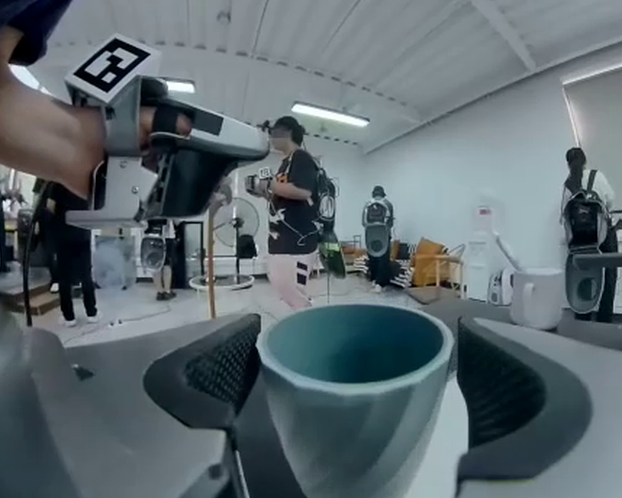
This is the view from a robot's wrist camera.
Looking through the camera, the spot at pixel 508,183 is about 2.2 m away.
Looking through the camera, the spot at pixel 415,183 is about 3.8 m away.
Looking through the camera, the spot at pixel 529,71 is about 1.3 m away.
